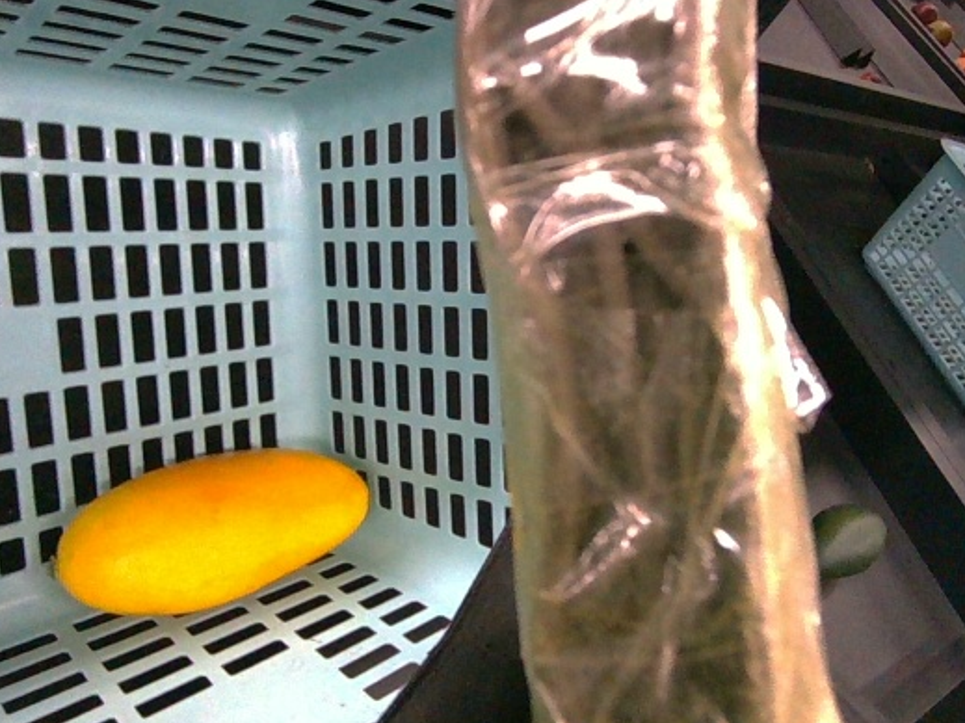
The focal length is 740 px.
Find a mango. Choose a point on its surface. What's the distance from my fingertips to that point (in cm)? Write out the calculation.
Where the fingertips would meet: at (596, 469), depth: about 10.2 cm
Mango: at (207, 530), depth: about 29.0 cm
Forward = object depth - fingertip depth = 29.0 - 10.2 = 18.8 cm
Right of the fingertips: about -13.4 cm
Down from the fingertips: about 5.8 cm
Straight-line distance = sqrt(forward^2 + right^2 + down^2) = sqrt(18.8^2 + (-13.4)^2 + 5.8^2) = 23.8 cm
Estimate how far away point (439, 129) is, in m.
0.281
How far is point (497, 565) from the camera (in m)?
0.080
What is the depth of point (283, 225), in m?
0.334
